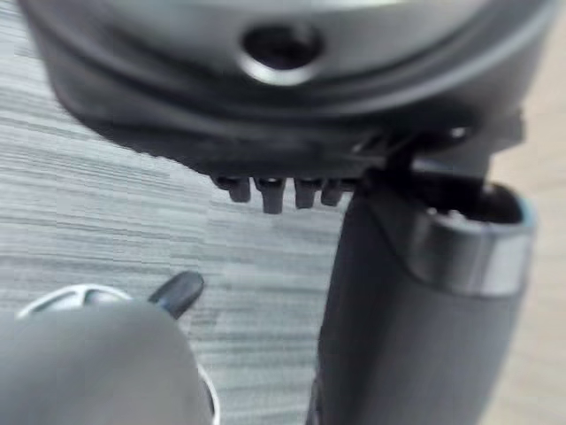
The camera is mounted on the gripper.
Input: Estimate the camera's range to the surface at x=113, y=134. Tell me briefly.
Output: I'd estimate 1.9 inches.
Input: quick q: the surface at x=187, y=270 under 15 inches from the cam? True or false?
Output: False
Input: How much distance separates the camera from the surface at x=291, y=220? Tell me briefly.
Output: Its depth is about 26.8 inches.
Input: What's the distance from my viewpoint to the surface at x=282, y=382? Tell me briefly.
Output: It's roughly 23.6 inches from the lens.
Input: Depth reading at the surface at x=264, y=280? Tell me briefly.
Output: 24.6 inches from the camera.
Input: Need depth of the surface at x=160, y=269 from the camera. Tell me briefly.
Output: Around 21.6 inches.
